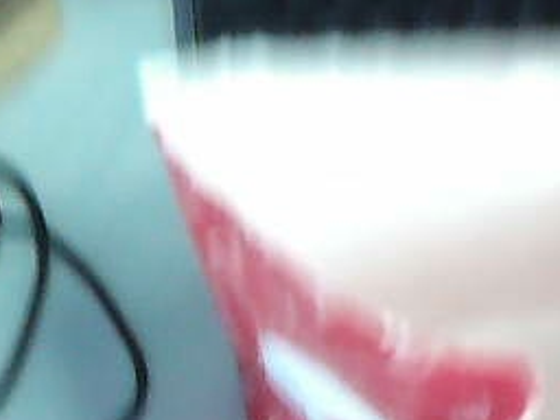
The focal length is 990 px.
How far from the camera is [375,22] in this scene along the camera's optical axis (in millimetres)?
383

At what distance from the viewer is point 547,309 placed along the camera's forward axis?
14.73 inches

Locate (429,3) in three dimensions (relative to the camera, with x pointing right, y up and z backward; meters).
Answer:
(0.058, 0.080, -0.384)

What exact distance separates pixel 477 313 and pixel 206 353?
10.4cm

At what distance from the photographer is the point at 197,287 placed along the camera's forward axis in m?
0.39

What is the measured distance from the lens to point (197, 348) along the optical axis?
379mm

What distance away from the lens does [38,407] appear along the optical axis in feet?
1.23

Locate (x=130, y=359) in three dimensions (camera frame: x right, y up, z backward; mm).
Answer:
(-57, -57, -379)

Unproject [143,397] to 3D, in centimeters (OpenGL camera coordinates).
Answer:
(-5.1, -7.0, -37.1)

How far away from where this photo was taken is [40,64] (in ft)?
1.39

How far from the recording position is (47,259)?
15.43 inches

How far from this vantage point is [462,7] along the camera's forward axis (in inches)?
15.06

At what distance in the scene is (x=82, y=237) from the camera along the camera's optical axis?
1.300 ft
